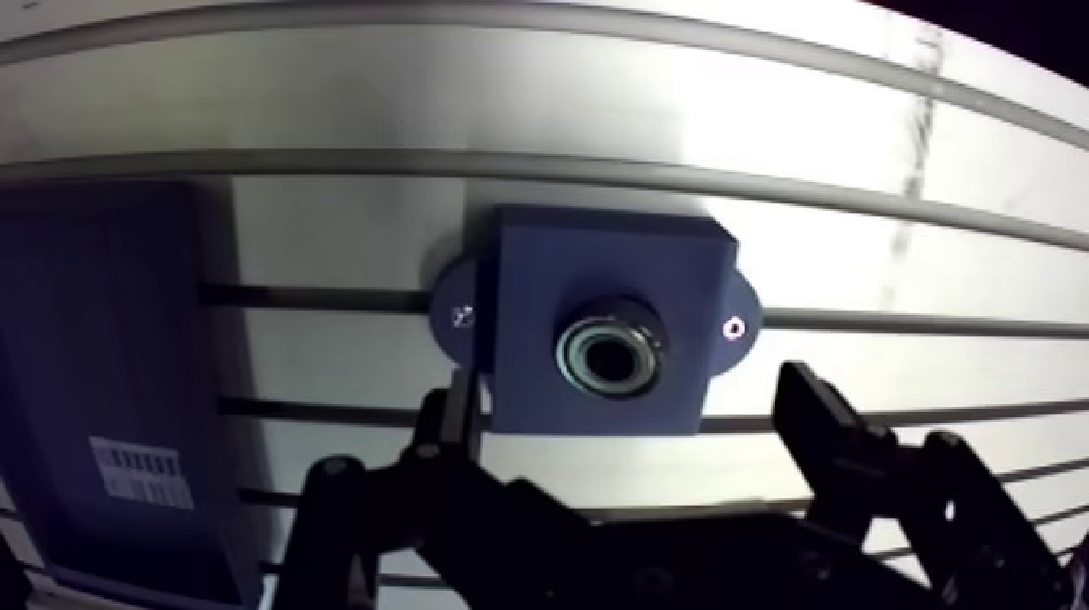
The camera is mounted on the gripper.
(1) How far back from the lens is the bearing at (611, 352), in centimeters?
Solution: Looks like 19.6 centimeters.
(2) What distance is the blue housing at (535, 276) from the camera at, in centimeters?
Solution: It's roughly 18.9 centimeters from the lens.
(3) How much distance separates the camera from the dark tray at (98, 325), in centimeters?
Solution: About 20.8 centimeters from the camera.
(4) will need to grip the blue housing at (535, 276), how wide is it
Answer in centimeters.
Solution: Just about 7.7 centimeters.
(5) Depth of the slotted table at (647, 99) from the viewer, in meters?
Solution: Its depth is about 0.189 meters.
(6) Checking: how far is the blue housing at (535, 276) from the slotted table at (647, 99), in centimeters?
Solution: About 6.8 centimeters apart.
